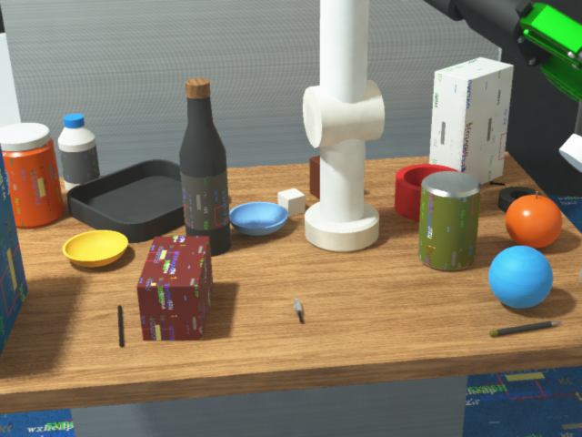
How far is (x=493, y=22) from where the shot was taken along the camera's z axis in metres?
0.570

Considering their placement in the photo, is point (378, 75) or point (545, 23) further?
point (378, 75)

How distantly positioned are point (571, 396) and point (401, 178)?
1.338 meters

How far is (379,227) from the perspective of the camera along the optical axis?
117.7 centimetres

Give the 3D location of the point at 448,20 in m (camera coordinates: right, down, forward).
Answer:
(0.269, -0.337, 1.425)

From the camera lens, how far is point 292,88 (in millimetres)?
1449

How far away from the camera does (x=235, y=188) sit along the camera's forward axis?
4.268 ft

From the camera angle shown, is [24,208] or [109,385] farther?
[24,208]

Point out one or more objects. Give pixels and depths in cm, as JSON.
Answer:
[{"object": "box", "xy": [175, 289], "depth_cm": 90.7}, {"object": "ball", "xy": [520, 277], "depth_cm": 94.3}]

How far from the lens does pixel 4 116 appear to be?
259.3 centimetres

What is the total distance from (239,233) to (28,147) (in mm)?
311

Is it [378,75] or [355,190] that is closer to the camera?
[355,190]

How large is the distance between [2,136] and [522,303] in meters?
0.723

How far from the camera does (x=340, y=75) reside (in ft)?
3.354

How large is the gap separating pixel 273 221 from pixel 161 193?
0.666 ft

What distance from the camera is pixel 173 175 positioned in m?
1.328

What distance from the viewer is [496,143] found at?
4.214 ft

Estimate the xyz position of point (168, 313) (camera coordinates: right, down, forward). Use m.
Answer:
(-0.135, 0.105, 0.922)
